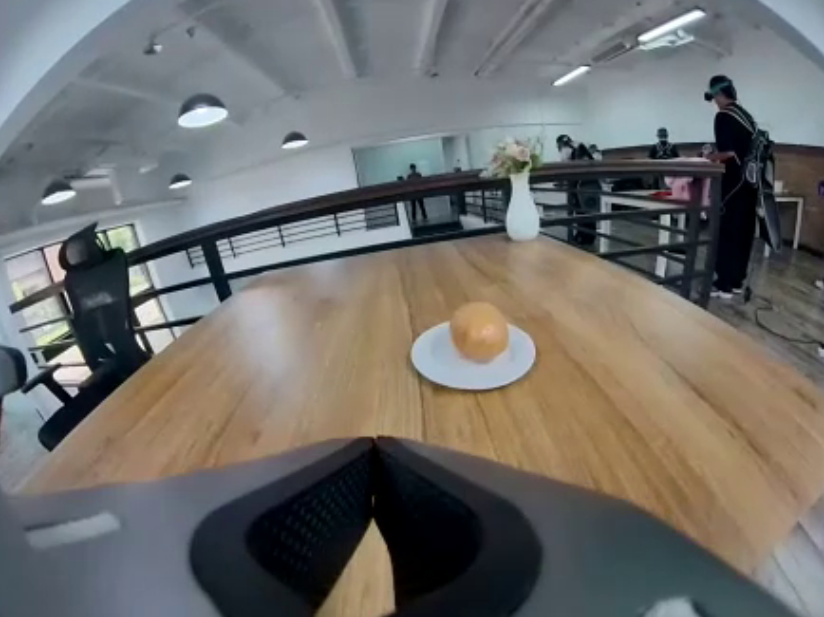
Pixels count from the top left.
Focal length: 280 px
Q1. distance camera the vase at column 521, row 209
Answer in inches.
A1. Around 31.2in.

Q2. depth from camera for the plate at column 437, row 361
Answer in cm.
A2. Around 34.2cm.

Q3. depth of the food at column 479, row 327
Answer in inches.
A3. Around 12.2in.

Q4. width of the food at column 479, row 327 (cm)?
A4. Around 6.5cm.

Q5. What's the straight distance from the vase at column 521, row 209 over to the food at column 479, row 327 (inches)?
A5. Around 25.7in.

